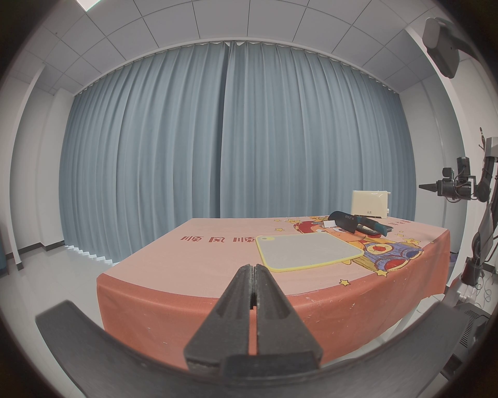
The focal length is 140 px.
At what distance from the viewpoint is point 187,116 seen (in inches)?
44.31

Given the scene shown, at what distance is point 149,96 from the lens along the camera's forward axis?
1.058 meters

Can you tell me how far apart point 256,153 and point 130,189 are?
1.382 m

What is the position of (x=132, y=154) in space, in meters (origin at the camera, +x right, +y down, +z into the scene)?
(-1.235, -0.482, 1.119)

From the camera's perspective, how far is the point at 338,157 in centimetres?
123.0

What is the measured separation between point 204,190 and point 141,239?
0.953 m

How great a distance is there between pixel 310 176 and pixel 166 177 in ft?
4.580

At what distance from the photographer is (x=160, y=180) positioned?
118.3 cm

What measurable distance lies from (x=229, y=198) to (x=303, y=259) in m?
0.984

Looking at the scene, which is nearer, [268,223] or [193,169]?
[268,223]

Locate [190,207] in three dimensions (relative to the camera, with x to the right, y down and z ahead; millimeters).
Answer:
(-523, 80, 1166)

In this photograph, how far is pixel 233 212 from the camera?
122.2 cm

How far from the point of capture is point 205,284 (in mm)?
191

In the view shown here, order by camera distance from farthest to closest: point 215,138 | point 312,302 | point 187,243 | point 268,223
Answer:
point 215,138
point 268,223
point 187,243
point 312,302

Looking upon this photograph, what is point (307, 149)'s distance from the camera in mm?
1200

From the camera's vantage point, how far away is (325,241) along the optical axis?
0.349 m

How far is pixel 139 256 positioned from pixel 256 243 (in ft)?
1.002

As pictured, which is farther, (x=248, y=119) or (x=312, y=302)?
(x=248, y=119)

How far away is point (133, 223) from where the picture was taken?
118.5cm

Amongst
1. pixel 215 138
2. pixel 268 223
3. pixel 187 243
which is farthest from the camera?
pixel 215 138

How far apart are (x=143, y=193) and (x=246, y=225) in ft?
4.090

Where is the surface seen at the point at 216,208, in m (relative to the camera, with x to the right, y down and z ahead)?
(-0.285, 0.095, 1.194)

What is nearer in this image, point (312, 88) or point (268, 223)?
point (268, 223)
